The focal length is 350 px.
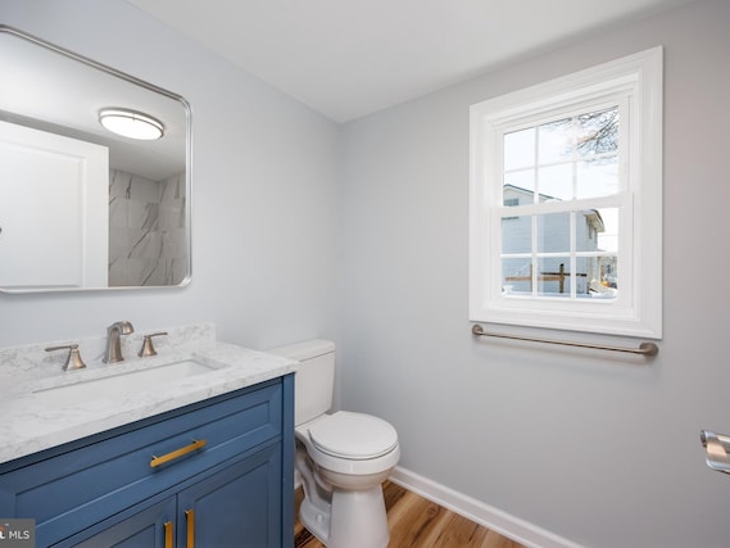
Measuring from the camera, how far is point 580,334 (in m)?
1.54

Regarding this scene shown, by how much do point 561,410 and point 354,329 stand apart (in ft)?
3.98

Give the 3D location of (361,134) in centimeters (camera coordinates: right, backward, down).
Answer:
(-3, -226, -91)

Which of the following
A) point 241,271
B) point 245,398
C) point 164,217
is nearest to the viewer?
point 245,398

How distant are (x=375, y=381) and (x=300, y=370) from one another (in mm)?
571

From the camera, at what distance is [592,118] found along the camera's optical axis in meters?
1.62

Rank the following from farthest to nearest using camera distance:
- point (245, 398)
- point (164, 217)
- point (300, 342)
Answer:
point (300, 342), point (164, 217), point (245, 398)

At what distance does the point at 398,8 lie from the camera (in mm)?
1351

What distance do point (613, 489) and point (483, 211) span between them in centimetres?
133

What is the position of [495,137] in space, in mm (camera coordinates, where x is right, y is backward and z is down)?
(683, -1843, -713)

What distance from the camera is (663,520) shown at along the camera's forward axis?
138cm

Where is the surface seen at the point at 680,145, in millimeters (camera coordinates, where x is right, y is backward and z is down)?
(1187, -1342, -483)

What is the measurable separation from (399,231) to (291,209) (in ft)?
2.12

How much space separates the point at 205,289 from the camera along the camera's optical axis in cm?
159

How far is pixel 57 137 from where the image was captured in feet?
3.85

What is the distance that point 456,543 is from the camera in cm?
163

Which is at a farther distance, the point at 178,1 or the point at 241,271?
the point at 241,271

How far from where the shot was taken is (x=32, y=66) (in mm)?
1123

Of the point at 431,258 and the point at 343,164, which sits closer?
the point at 431,258

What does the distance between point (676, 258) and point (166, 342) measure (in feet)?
6.71

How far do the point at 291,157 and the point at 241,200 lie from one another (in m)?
0.46

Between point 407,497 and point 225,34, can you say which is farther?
point 407,497

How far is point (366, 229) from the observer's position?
7.34ft
